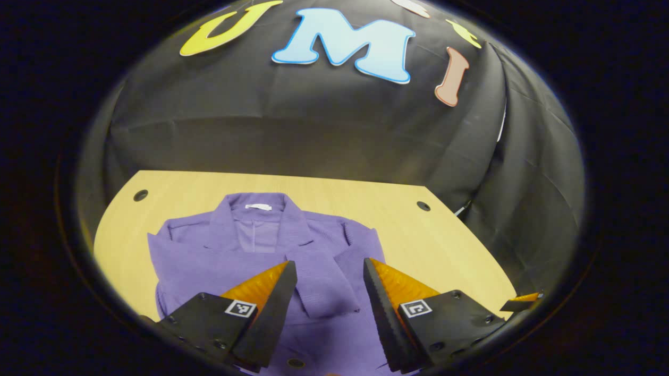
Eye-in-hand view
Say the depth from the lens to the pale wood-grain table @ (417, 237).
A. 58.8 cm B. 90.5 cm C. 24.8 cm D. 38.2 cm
D

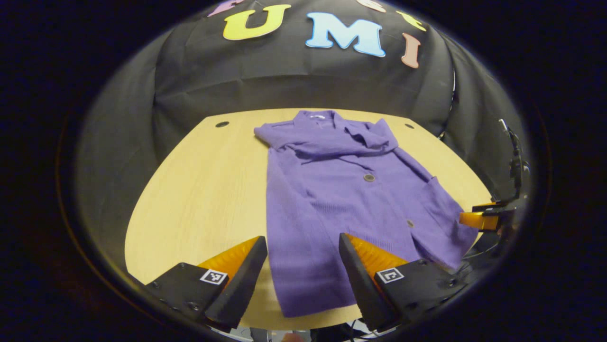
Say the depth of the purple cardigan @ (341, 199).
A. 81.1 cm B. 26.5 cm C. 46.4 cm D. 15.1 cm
B

